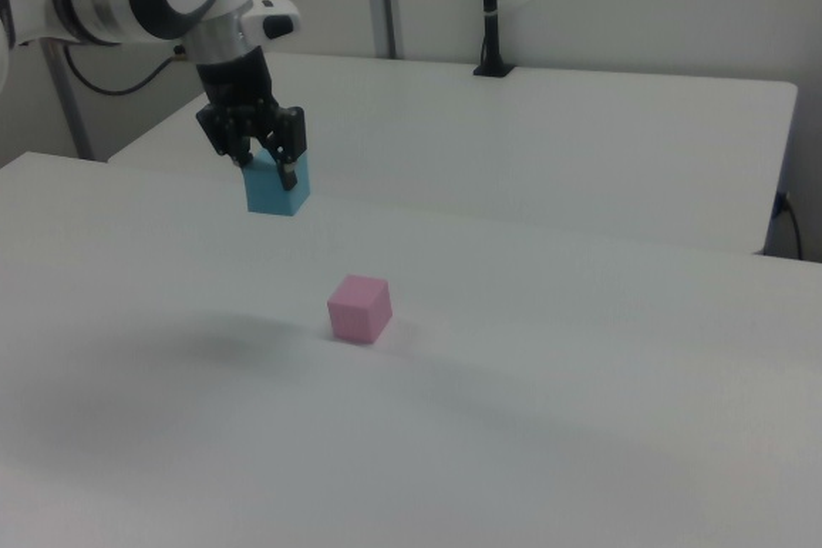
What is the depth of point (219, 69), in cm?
92.7
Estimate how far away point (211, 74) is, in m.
0.928
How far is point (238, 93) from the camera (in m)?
0.937
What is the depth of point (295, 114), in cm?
95.8
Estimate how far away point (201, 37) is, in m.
0.895
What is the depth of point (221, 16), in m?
0.884
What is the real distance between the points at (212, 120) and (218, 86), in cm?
8.8
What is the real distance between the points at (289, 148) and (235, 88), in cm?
9.2
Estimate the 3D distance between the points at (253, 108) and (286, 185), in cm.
10.3
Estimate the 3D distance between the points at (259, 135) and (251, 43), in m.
0.111
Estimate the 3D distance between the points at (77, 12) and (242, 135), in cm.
24.4
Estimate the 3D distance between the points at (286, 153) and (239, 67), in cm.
11.3
